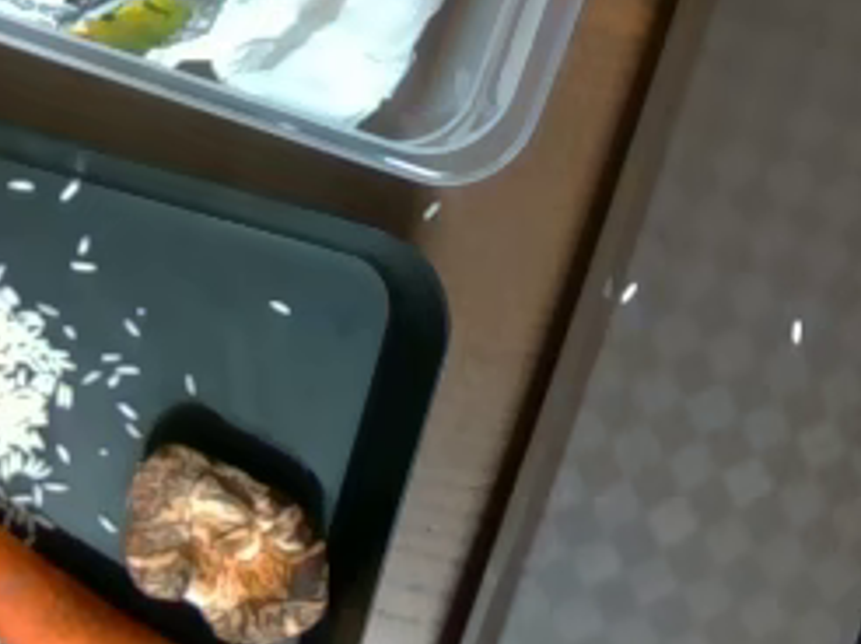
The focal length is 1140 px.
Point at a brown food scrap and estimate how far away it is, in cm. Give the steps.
Pixel: (225, 547)
Edges: (131, 496), (324, 609)
Size in the image = sqrt((324 - 131)^2 + (609 - 496)^2) = 224 px
Physical size: about 6.1 cm
Depth = focal length * physical size / size in the image = 1140 * 6.1 / 224 = 31.0 cm
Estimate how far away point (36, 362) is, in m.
0.319
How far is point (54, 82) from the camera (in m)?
0.318
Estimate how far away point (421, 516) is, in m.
0.330
